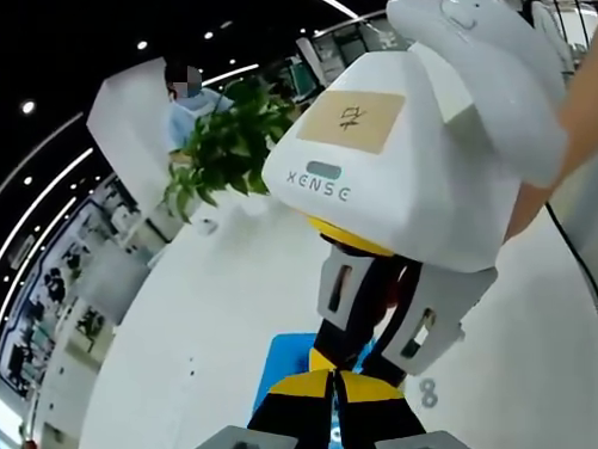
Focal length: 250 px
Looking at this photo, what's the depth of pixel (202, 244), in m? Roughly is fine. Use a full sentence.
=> The distance between the lens and pixel (202, 244) is 0.76 meters.
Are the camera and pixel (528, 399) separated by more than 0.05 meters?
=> yes
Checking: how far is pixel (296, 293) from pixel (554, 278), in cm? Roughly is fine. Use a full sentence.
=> Taking depth into account, pixel (296, 293) and pixel (554, 278) are 37 centimeters apart.
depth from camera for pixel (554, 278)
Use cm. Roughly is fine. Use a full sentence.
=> Measured from the camera, pixel (554, 278) is 17 centimeters away.
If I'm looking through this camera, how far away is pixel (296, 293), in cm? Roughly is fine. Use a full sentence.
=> The camera sees pixel (296, 293) at a depth of 39 centimeters.
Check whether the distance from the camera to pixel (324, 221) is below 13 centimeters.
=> yes
